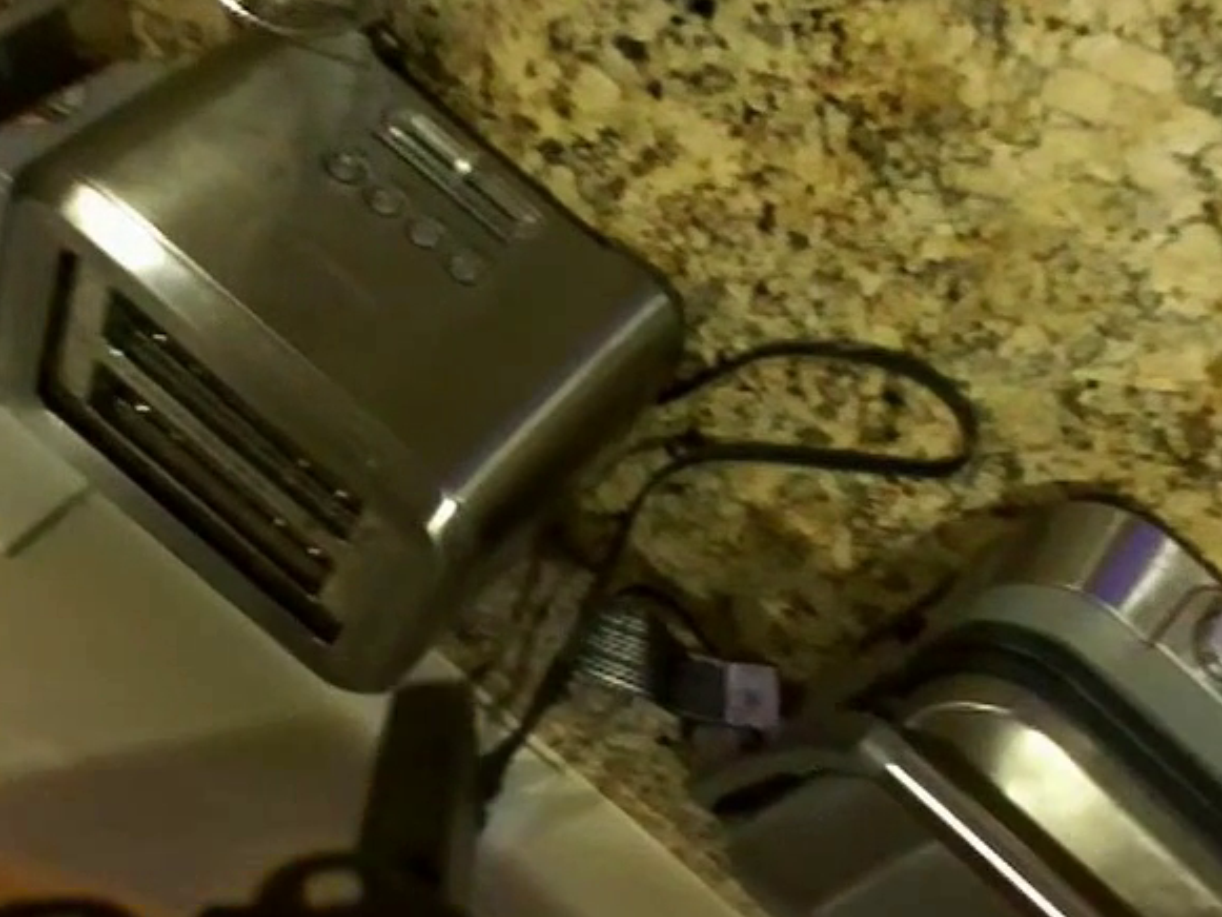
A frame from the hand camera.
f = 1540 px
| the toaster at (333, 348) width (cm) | 25.6 |
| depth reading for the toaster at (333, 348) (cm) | 65.1 |
